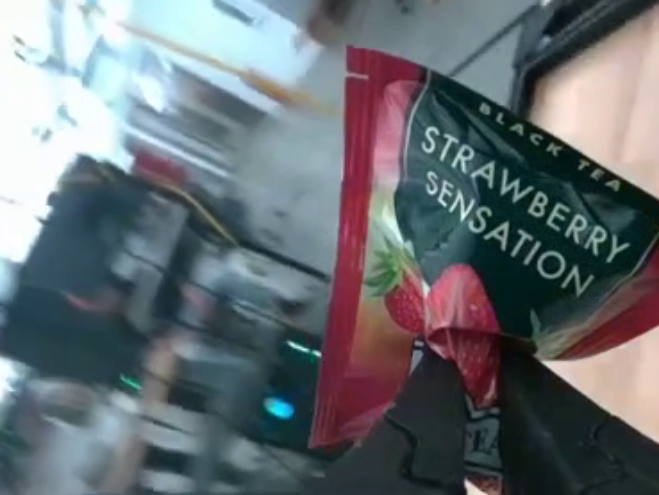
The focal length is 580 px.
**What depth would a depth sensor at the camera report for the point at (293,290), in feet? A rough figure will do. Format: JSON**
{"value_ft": 10}

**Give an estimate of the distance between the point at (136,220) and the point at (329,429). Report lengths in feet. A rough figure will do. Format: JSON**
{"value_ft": 10}

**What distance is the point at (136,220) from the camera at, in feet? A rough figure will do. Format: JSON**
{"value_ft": 9}

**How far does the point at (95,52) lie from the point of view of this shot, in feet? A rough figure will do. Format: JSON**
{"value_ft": 14}

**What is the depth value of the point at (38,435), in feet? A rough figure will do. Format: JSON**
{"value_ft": 9}

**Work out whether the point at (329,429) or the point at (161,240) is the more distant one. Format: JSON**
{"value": "point at (161,240)"}

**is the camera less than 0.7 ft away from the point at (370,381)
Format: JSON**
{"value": true}

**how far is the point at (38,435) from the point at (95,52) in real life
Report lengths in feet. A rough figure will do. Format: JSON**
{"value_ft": 8}

